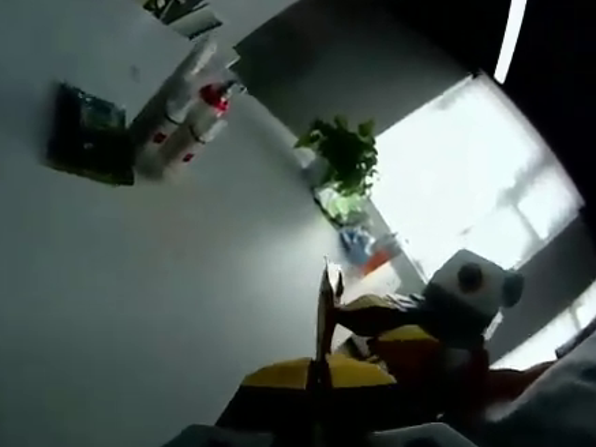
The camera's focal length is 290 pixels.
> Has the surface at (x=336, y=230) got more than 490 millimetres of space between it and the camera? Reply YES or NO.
YES.
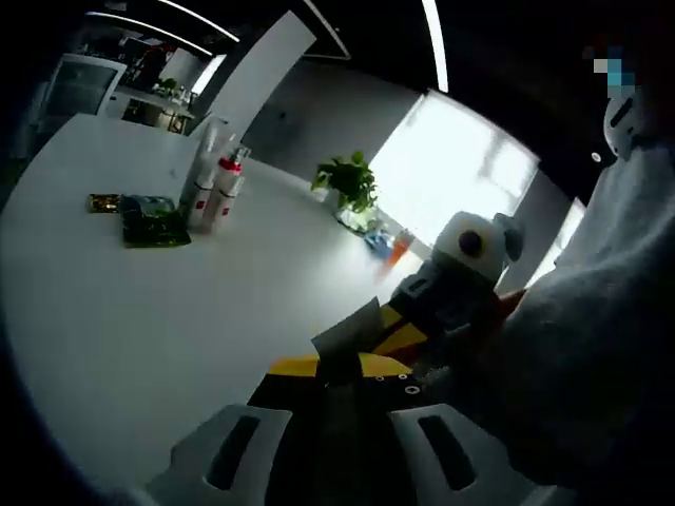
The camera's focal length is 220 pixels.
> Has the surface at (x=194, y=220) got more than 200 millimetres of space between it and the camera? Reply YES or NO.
YES.
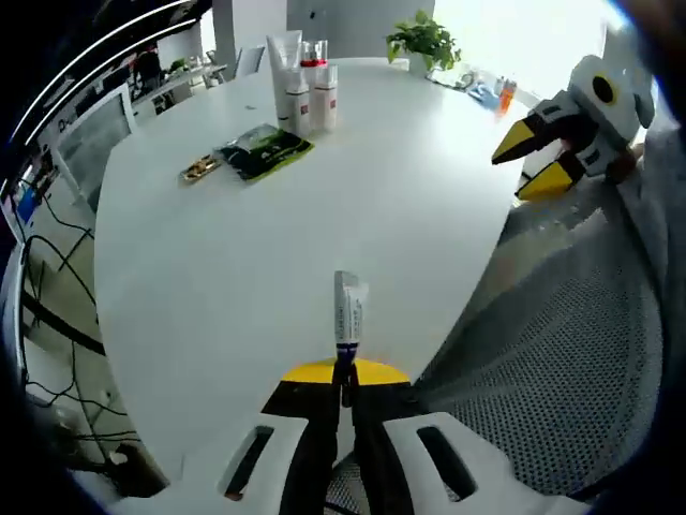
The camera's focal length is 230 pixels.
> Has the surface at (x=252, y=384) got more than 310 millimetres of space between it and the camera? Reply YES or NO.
NO.
